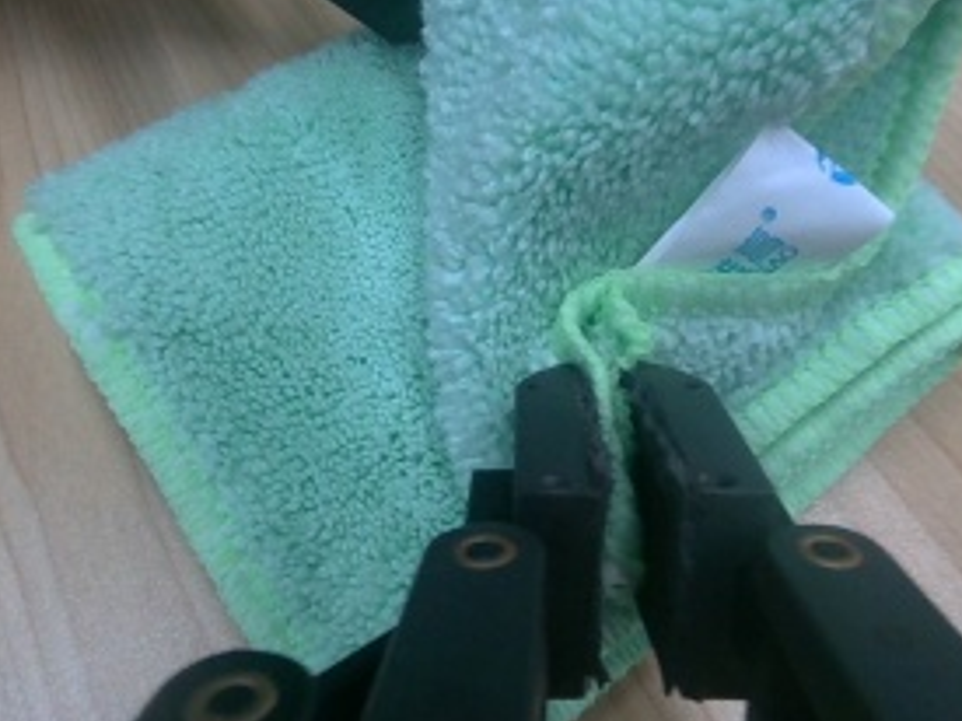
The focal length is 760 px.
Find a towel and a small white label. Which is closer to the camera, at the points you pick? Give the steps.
Towel: at (355, 243), depth ≈ 11.3 cm
Small white label: at (785, 211), depth ≈ 9.1 cm
Depths: 9.1 < 11.3
Closer: small white label
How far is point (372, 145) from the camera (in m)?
0.12
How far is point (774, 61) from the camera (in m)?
0.08
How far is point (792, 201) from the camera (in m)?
0.09
